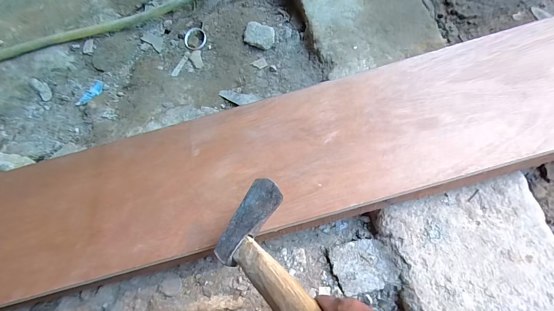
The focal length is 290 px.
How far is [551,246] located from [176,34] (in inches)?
33.24

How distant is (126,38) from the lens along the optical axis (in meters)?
0.72

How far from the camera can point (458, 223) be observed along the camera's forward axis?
1.474ft

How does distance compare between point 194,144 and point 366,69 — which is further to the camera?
point 366,69

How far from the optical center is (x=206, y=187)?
0.45 meters

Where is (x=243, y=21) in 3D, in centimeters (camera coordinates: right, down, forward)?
(-8.1, -32.2, 69.3)

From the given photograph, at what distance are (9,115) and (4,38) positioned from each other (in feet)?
0.75

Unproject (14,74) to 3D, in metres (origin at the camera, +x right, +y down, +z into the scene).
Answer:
(-0.631, -0.194, 0.691)

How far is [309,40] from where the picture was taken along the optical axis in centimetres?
61.8

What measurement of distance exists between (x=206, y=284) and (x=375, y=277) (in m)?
0.27

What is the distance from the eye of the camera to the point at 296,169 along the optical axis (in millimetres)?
449

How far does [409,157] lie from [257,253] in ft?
0.88

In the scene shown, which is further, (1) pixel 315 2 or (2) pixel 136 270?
(1) pixel 315 2

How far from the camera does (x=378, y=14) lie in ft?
1.99

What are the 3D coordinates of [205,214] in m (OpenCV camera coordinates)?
(-0.107, 0.088, 0.428)

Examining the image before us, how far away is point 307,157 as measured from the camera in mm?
461

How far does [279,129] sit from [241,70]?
0.731 ft

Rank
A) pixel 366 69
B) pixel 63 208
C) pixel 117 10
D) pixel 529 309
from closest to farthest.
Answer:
pixel 529 309 < pixel 63 208 < pixel 366 69 < pixel 117 10

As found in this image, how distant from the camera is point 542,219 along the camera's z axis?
0.45 metres

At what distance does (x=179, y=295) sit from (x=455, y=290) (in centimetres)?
42.2

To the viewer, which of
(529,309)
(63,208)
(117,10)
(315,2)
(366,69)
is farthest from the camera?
(117,10)

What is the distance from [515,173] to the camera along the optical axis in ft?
1.55

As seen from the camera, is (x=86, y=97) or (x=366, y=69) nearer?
(x=366, y=69)
